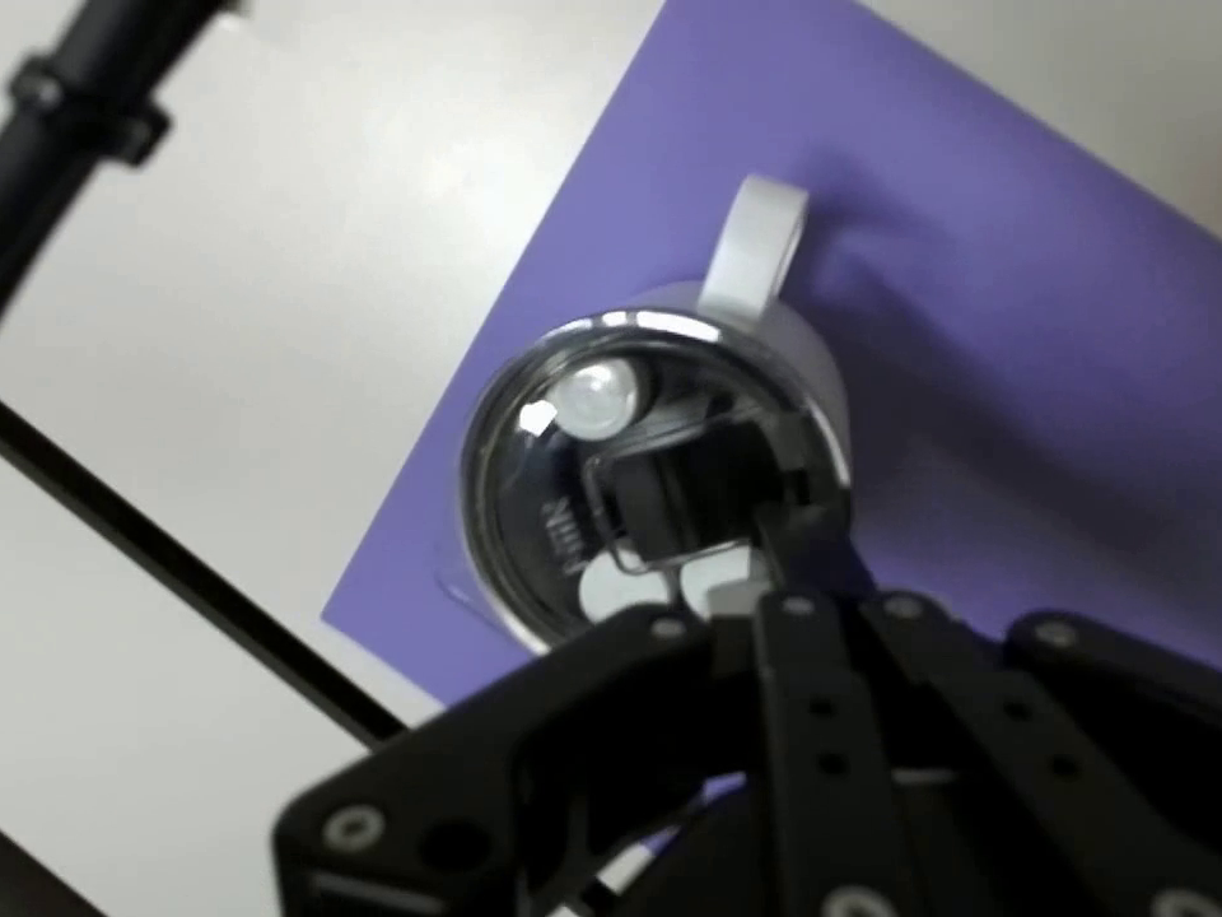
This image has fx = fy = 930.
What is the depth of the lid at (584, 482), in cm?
20.5
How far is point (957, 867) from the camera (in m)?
0.085
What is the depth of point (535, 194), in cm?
28.3
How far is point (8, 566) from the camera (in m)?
0.366
